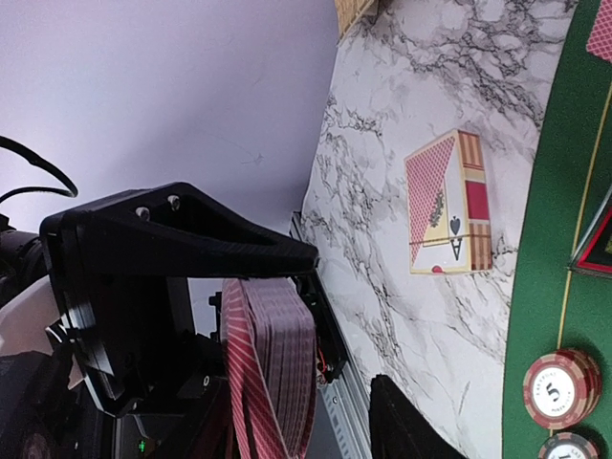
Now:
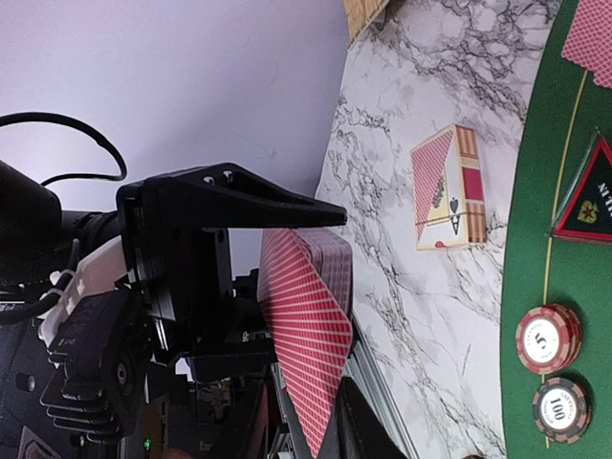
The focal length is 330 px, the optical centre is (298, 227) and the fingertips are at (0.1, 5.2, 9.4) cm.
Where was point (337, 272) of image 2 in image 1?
[293, 351]
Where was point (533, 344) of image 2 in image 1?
[543, 395]
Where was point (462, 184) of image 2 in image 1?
[465, 200]
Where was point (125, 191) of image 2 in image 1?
[47, 225]
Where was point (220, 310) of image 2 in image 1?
[177, 352]
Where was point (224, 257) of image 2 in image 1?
[179, 292]
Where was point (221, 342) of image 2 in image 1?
[172, 396]
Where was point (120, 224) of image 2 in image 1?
[47, 262]
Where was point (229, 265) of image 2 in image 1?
[186, 300]
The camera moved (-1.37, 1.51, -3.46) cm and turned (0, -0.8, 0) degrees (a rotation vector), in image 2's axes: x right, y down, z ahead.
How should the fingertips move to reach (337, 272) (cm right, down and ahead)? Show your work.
Match in image 1: (293, 351)
Lens distortion: small
With the camera's turn undone = (293, 351) rotated by (0, 0.8, 0) degrees = (298, 351)
Parallax in y = 351 - 272 = 79 px
Pixels from centre = 351 - 227 = 124 px
Depth = (focal length * move down - pixels from centre * move ahead) / parallax = (330 * 1.51 - 124 * (-3.46)) / 79 = (498.3 - (-429.04)) / 79 = 927.34 / 79 = 11.7 cm
Right of the camera = (x - centre x) * depth / focal length = (337 - 298) * 11.7 / 330 = 1.4 cm
Down from the camera = (y - centre y) * depth / focal length = (272 - 227) * 11.7 / 330 = 1.6 cm
Offset = (right, down, depth) - fingertips = (1.4, 1.6, 11.7) - (0.1, 5.2, 9.4) = (1.3, -3.6, 2.3) cm
Is that point where the fingertips would close? no
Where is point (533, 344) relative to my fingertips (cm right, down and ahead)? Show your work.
Match in image 1: (543, 395)
Lens distortion: too large to triangulate
Depth ≈ 15.0 cm
Right of the camera ≈ 13.7 cm
Down from the camera ≈ 6.9 cm
Offset = (right, down, depth) - fingertips = (13.7, 6.9, 15.0) - (0.1, 5.2, 9.4) = (13.6, 1.7, 5.6) cm
Is that point where the fingertips would close? no
